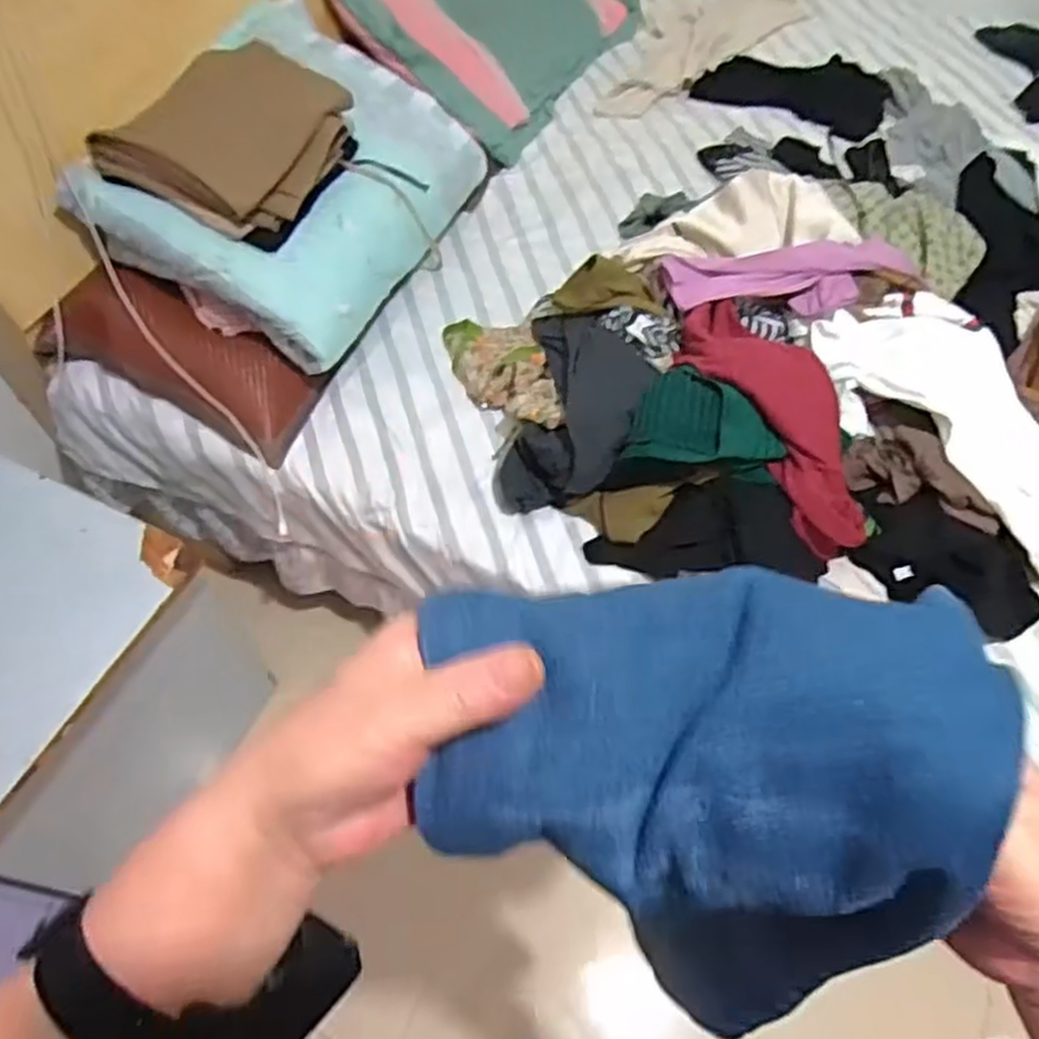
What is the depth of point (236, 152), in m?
1.043
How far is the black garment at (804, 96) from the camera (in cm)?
162.0
